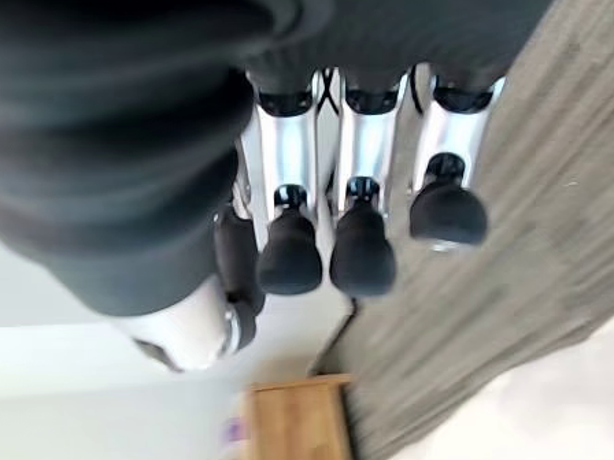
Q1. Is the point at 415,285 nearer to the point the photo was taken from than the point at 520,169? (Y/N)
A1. N

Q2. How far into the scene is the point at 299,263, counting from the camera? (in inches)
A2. 5.3 in

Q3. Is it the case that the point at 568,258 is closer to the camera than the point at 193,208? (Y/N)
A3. N

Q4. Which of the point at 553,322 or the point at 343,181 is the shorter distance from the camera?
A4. the point at 343,181

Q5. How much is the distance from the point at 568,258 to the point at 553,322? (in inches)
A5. 4.7 in

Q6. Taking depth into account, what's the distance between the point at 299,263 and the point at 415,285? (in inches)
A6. 44.0 in

